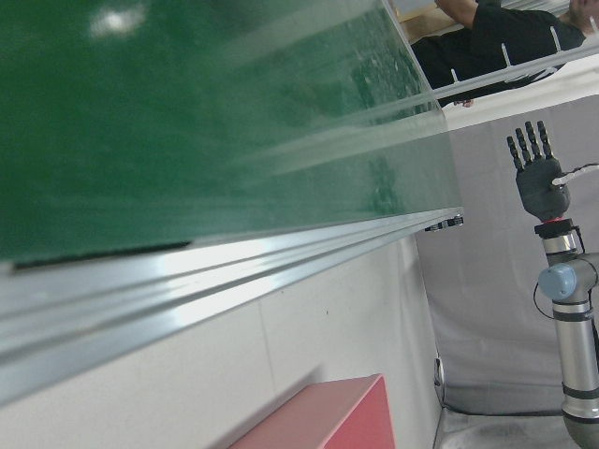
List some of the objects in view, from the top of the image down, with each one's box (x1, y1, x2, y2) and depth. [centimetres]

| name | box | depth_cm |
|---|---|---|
| green board | [0, 0, 460, 263] | 9.3 |
| black plastic part | [537, 121, 553, 158] | 114.4 |
| black plastic part | [525, 122, 542, 160] | 115.4 |
| black plastic part | [516, 128, 533, 166] | 117.9 |
| black plastic part | [516, 154, 570, 222] | 111.9 |
| black plastic part | [534, 219, 575, 239] | 108.7 |
| black plastic part | [553, 309, 593, 323] | 97.4 |
| red box | [230, 374, 395, 449] | 58.7 |
| black plastic part | [562, 384, 599, 399] | 100.2 |

